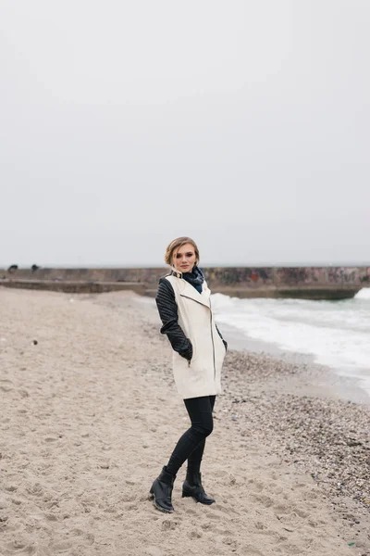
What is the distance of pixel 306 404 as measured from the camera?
6.09m

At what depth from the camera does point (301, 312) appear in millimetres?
19391

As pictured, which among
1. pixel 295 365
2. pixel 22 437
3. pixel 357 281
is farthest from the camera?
pixel 357 281

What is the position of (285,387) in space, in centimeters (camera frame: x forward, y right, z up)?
(706, 142, -155)

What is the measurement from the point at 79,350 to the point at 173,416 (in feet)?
11.5

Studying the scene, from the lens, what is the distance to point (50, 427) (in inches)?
181

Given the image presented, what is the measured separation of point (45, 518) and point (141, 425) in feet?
6.80

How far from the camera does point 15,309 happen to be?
13328 mm

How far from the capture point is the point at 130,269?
1085 inches

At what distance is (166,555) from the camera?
2.63 meters

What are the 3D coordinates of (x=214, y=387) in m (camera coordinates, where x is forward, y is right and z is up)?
(2.95, 0.17, -0.65)

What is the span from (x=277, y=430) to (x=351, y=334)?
8811 mm

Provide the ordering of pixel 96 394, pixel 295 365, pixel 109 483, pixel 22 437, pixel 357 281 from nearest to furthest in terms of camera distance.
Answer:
pixel 109 483 < pixel 22 437 < pixel 96 394 < pixel 295 365 < pixel 357 281

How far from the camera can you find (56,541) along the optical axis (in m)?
2.70

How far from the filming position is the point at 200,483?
330 cm

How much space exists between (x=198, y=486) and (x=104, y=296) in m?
20.6

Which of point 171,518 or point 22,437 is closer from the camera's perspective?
point 171,518

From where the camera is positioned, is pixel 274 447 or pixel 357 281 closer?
pixel 274 447

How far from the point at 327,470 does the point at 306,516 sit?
880 mm

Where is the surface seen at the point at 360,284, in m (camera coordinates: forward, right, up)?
(26.59, 9.35, -0.37)

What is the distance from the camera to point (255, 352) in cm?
998

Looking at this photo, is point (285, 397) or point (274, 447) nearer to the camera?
point (274, 447)

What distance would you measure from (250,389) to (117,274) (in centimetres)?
2224
